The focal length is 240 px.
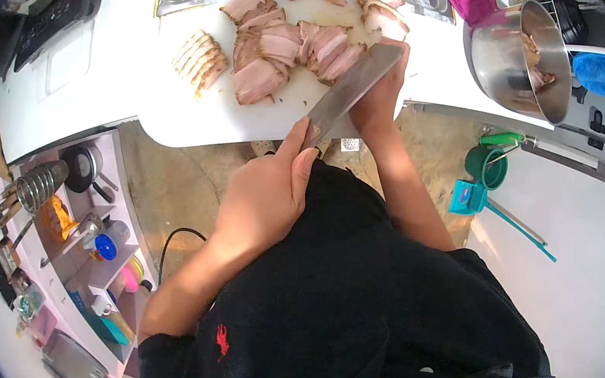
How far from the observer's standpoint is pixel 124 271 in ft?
3.832

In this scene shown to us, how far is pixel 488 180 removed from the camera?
1276 mm

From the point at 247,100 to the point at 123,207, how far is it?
1.464m

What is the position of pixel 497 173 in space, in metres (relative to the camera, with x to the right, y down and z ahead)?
(1.384, -0.114, 1.254)

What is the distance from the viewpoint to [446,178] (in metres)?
1.385

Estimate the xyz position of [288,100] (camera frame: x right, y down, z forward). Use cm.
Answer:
(-1.9, -11.1, 28.2)

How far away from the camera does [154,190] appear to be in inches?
50.35

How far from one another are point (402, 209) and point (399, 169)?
1.97 inches

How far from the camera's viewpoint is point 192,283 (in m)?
0.206

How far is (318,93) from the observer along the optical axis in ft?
0.930

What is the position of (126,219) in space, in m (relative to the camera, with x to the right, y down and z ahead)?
(-1.174, 0.194, 1.234)

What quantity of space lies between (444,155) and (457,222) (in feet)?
2.157

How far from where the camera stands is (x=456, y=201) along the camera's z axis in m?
1.485

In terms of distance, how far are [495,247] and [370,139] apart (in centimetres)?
179.1

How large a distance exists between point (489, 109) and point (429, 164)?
558 mm

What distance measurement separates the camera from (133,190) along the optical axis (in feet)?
4.157

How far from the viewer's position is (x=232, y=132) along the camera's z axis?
28.4 cm

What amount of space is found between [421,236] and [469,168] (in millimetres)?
1570
